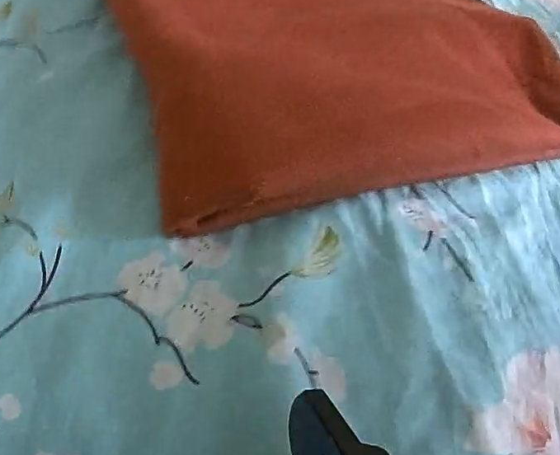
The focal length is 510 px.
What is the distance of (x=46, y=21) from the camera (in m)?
0.31

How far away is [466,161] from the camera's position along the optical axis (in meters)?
0.23

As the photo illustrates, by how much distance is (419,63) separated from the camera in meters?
0.24

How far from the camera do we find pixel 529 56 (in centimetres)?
26.1

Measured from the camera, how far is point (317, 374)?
0.16 metres

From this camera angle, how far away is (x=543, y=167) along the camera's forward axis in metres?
0.26

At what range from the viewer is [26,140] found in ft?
0.75

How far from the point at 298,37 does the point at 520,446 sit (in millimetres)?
199

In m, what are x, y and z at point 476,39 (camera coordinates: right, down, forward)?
(0.117, -0.103, 0.260)

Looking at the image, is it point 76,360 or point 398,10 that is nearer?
point 76,360

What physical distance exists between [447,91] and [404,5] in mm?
75

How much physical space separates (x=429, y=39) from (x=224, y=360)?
0.20 metres

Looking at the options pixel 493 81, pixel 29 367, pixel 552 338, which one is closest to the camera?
pixel 29 367

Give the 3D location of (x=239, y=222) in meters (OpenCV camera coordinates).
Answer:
(-0.016, -0.002, 0.201)

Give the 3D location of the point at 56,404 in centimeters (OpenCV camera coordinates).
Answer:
(-7.1, 5.8, 14.7)

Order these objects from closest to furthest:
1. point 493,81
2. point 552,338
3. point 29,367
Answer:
point 29,367, point 552,338, point 493,81

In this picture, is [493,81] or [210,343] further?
[493,81]

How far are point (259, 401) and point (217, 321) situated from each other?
3.3 centimetres

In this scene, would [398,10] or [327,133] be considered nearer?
[327,133]

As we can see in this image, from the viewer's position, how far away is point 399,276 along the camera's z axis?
193mm

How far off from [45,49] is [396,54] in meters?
0.21

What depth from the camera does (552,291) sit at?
0.20m

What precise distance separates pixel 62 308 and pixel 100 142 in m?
0.09
